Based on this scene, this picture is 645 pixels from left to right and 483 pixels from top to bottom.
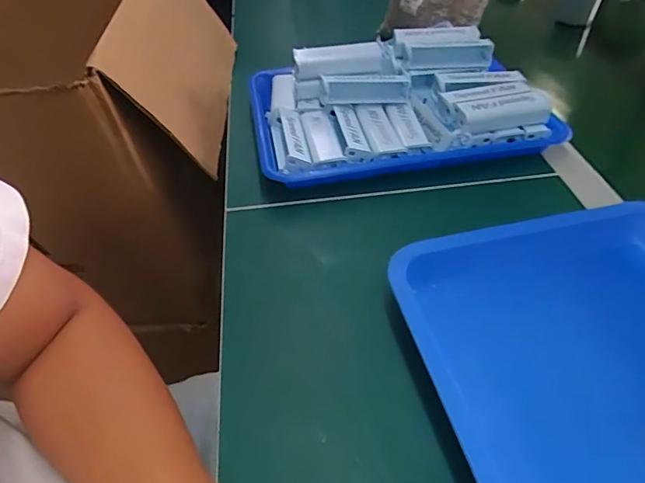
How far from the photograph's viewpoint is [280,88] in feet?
2.015

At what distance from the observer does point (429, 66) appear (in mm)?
552

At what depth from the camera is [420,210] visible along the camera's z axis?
475mm

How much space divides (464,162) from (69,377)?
0.408 meters

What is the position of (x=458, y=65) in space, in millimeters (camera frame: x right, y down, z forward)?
(164, -212, 552)

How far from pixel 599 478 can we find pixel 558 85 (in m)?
0.938

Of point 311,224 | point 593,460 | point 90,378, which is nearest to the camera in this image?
point 90,378

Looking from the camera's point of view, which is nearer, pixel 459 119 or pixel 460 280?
pixel 460 280

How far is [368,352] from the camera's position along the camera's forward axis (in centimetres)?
34.6

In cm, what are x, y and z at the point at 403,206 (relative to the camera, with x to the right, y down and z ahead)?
(8.4, -3.6, 47.3)

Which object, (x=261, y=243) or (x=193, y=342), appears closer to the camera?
(x=261, y=243)

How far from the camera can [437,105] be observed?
53.4cm

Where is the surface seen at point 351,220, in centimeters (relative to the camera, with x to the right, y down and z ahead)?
(2.9, -2.0, 45.2)

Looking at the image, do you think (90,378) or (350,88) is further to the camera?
(350,88)

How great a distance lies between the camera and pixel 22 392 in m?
0.288

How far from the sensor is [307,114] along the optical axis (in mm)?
540

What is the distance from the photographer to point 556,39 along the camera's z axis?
0.895 metres

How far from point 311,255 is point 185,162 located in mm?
258

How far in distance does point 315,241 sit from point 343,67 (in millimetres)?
233

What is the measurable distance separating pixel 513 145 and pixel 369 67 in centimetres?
18.8

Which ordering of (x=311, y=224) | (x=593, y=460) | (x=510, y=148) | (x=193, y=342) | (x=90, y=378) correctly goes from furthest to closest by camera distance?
1. (x=193, y=342)
2. (x=510, y=148)
3. (x=311, y=224)
4. (x=593, y=460)
5. (x=90, y=378)

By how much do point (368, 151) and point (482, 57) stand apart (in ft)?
0.668

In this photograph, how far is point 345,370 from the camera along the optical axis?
33.4 centimetres
